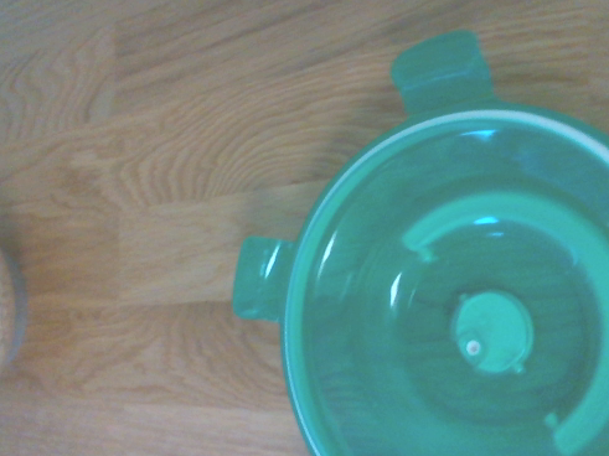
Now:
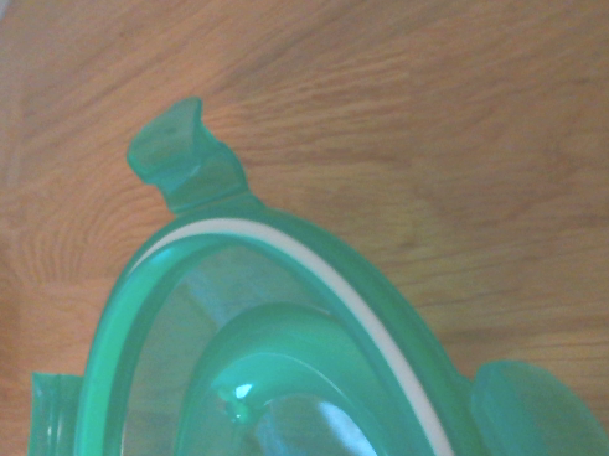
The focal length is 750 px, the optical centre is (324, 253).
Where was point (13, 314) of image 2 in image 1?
[106, 236]
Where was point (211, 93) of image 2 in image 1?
[378, 35]
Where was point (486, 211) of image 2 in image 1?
out of view
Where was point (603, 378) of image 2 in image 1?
out of view
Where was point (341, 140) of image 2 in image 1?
[522, 68]
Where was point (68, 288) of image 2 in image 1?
[191, 205]
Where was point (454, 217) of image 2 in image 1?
out of view
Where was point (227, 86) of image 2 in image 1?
[398, 29]
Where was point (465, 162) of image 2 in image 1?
out of view
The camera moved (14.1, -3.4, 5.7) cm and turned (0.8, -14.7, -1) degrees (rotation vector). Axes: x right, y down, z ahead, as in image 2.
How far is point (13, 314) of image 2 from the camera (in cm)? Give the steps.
Match in image 1: (106, 236)
Lens distortion: small
With the camera's turn undone = (106, 236) rotated by (-0.8, 14.7, 1) degrees = (305, 245)
Parallax in x = 305 - 13 = 292 px
Pixels from centre = 305 - 324 = -19 px
Depth = (focal length × move right - pixels from centre × move ahead) / parallax = (750 × 14.1 - (-19) × 5.7) / 292 = (10575 - (-108.3)) / 292 = 10683.3 / 292 = 36.6 cm
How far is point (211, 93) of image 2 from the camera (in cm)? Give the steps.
Match in image 1: (378, 35)
Lens distortion: small
With the camera's turn undone = (378, 35) rotated by (-0.8, 14.7, 1) degrees = (583, 38)
Parallax in x = 583 - 211 = 372 px
Pixels from centre = 583 - 324 = 259 px
Depth = (focal length × move right - pixels from centre × move ahead) / parallax = (750 × 14.1 - 259 × 5.7) / 372 = (10575 - 1476.3) / 372 = 9098.7 / 372 = 24.5 cm
